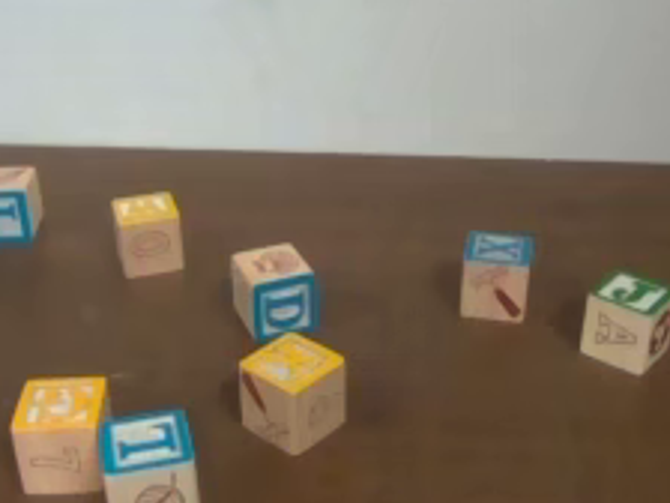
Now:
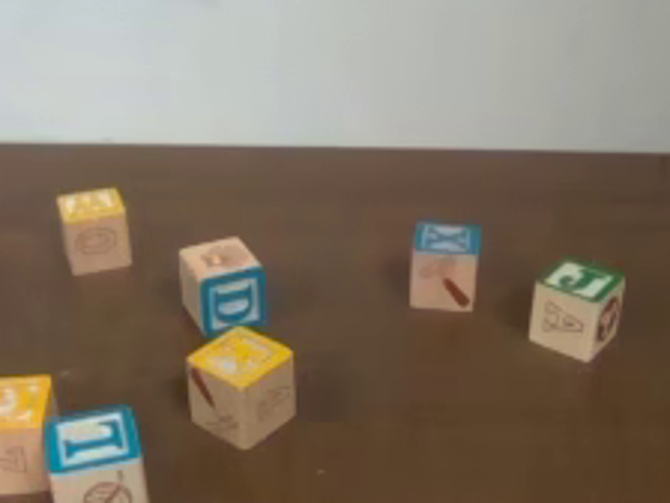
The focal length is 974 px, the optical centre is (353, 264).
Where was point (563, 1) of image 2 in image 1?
[618, 11]
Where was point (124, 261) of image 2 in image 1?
[176, 265]
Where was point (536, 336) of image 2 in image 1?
[588, 348]
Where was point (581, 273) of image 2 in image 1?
[635, 286]
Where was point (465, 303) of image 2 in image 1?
[515, 314]
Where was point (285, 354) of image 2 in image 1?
[336, 361]
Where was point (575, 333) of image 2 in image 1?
[628, 346]
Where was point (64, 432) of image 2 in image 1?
[118, 434]
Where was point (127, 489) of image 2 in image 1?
[179, 491]
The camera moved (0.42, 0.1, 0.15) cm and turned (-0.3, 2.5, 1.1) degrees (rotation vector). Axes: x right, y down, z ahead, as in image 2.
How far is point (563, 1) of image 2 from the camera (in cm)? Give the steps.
In image 1: (618, 11)
Lens distortion: small
Corrected for the turn = (618, 11) rotated by (0.3, -2.5, -1.1) degrees = (568, 4)
Parallax in x = 568 - 563 = 5 px, too small to triangulate
Depth ≈ 58.1 cm
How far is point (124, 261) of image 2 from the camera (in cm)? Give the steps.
In image 1: (176, 265)
Lens distortion: small
Corrected for the turn = (176, 265) rotated by (0.3, -2.5, -1.1) degrees = (132, 264)
Parallax in x = 132 - 124 = 8 px, too small to triangulate
Depth ≈ 49.3 cm
